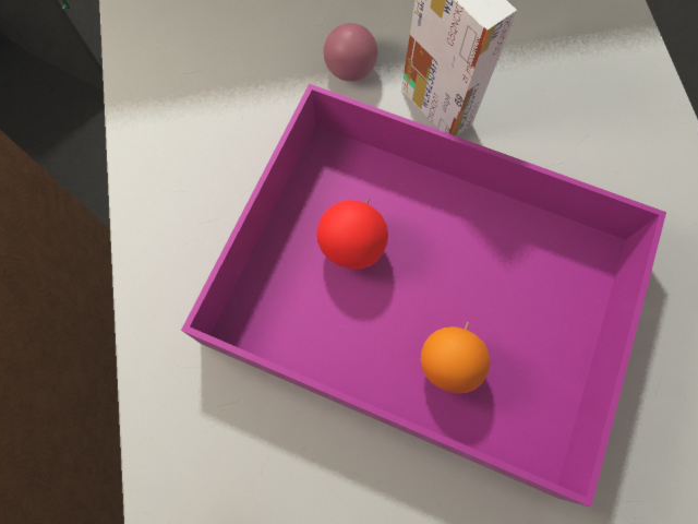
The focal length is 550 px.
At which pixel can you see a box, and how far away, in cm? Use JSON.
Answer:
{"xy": [454, 57], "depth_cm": 55.8}

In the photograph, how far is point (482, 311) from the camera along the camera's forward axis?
1.974 feet

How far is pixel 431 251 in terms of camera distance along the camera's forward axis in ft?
2.045

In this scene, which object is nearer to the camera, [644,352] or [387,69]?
[644,352]

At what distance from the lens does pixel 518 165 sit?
0.580 meters

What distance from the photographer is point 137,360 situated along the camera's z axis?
1.922 ft

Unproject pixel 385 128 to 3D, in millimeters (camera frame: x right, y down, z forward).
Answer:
(41, -150, 617)

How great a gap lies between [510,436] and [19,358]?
886mm

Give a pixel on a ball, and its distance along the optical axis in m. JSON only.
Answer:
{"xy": [350, 51], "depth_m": 0.640}

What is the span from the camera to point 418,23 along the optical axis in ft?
1.882

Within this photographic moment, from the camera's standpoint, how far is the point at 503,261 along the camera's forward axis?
620 mm

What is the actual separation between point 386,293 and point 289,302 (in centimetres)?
10.8

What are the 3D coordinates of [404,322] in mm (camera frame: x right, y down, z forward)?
(60, 66, 597)

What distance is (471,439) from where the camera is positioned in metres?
0.560

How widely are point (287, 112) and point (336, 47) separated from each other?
99 millimetres

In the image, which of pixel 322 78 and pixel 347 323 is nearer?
pixel 347 323

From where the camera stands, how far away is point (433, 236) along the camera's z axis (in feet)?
2.064

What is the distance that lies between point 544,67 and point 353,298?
1.294 ft

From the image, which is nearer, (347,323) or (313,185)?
(347,323)
